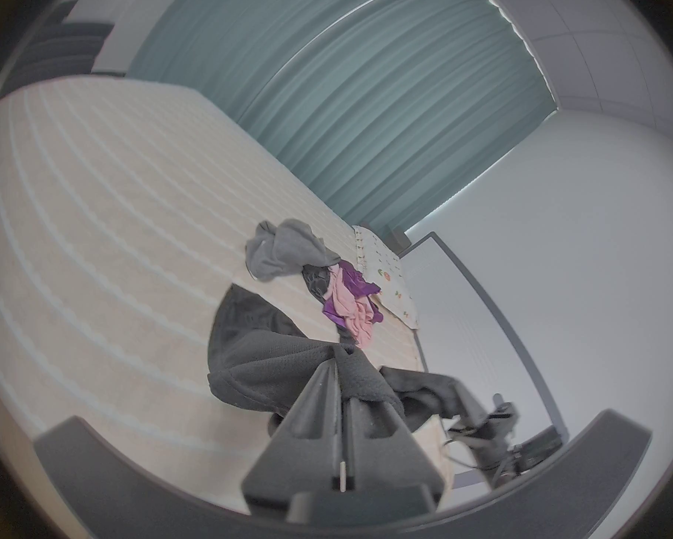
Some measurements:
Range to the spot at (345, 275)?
~60.5 centimetres
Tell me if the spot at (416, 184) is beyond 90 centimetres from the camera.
yes
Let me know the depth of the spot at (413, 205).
~160.7 centimetres
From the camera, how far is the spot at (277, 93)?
~109.1 centimetres
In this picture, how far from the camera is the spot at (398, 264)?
~133.2 centimetres
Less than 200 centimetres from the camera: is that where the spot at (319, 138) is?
yes
